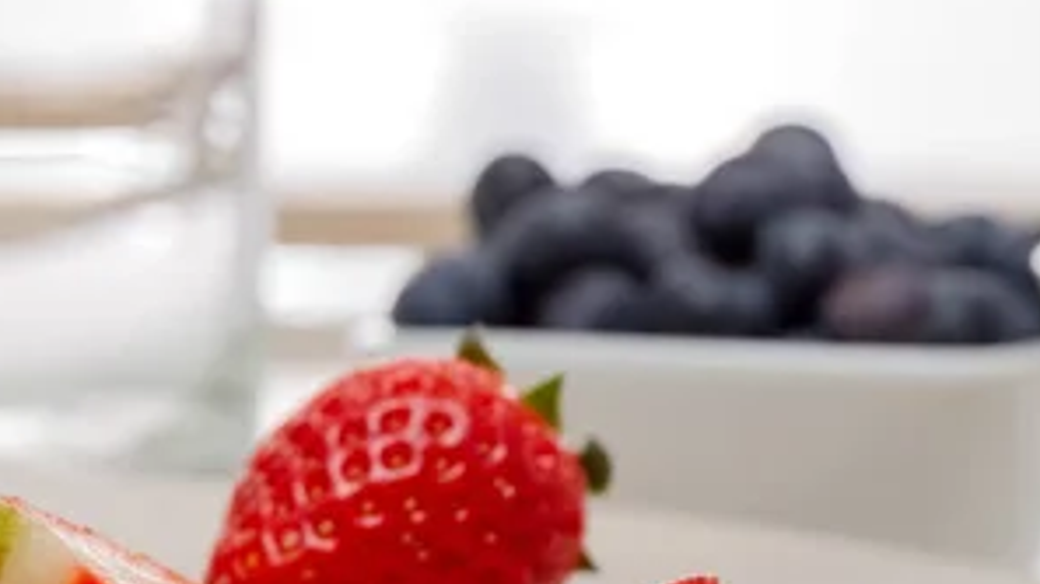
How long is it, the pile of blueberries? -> about 66 mm
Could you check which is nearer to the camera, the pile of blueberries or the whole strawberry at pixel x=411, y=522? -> the whole strawberry
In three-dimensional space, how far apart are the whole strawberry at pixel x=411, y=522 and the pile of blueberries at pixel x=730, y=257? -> about 128 mm
